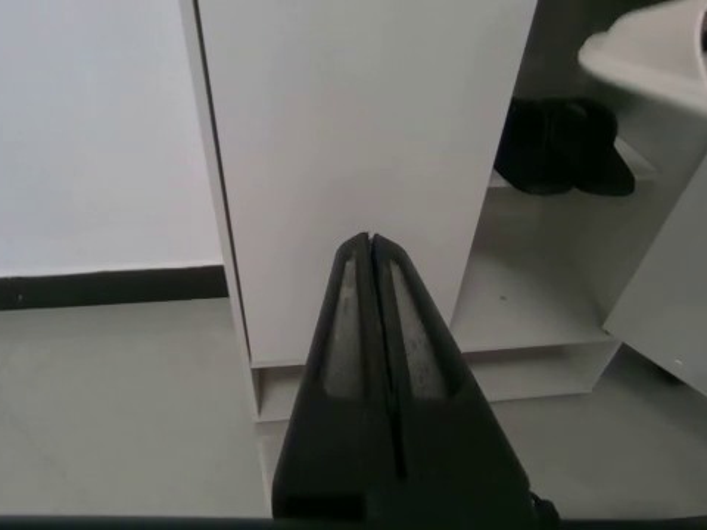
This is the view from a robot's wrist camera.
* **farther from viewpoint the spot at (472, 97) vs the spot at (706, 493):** The spot at (706, 493)
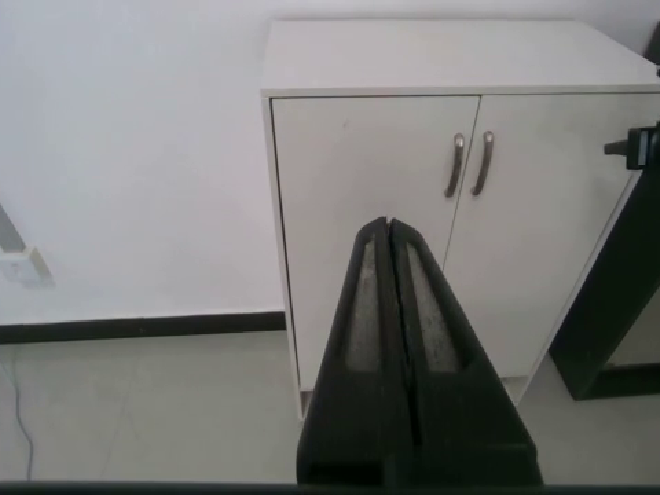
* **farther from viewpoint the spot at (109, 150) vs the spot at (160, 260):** The spot at (160, 260)
